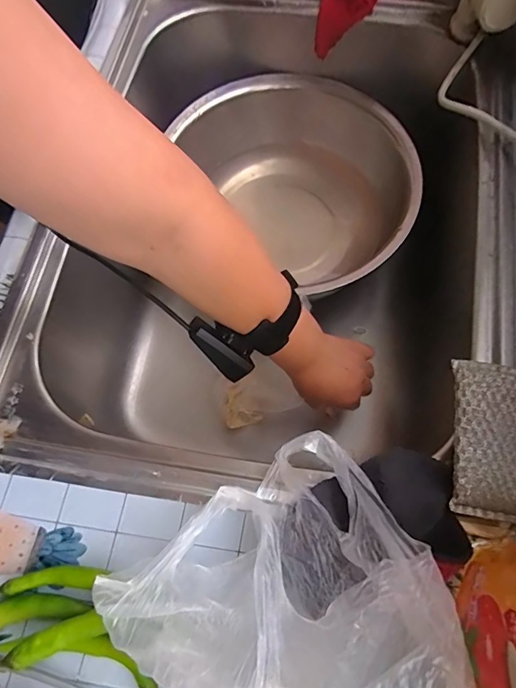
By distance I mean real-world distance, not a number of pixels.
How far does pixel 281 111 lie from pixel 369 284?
27.7cm

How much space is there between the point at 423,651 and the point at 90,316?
0.432 meters

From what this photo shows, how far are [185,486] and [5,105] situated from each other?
0.259m

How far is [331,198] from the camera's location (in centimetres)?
67.8

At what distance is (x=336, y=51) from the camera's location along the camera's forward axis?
625mm

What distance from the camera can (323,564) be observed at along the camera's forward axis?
0.901ft

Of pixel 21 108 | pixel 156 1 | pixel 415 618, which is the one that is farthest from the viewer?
pixel 156 1

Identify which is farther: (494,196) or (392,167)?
(392,167)

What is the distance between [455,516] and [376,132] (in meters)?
0.522

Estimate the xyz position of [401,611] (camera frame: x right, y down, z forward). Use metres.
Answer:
(0.084, 0.157, 0.236)

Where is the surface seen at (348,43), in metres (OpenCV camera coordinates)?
(0.119, -0.386, 0.617)

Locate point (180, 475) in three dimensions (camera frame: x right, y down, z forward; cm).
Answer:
(-6.2, 10.7, 34.2)

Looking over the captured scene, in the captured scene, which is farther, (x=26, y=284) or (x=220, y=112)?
(x=220, y=112)

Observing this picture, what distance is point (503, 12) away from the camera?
0.487 meters

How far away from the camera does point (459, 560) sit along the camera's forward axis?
0.976 ft

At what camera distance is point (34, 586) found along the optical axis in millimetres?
307

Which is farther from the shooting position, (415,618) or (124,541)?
(124,541)

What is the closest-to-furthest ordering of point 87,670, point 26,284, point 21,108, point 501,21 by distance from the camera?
point 21,108, point 87,670, point 26,284, point 501,21

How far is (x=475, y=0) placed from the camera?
20.11 inches

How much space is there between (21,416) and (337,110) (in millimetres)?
566

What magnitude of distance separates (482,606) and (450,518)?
2.38 inches

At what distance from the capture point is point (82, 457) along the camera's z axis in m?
0.353

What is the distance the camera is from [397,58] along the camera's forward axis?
605mm
